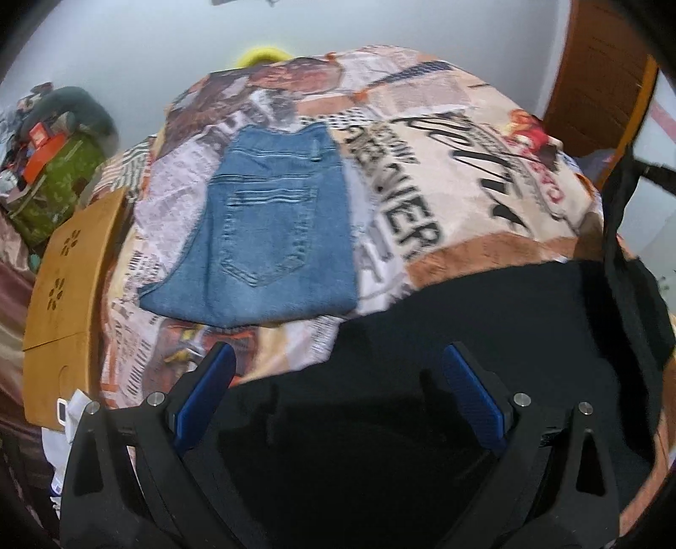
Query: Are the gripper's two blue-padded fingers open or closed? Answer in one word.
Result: Open
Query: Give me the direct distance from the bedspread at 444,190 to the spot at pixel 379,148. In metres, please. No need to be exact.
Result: Somewhere around 0.11m.
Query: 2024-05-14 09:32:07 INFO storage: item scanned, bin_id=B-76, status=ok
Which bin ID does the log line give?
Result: The log line gives the bin ID as B-76.
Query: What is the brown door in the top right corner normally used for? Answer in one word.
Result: Entry
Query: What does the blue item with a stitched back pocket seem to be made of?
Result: It seems to be made of denim.
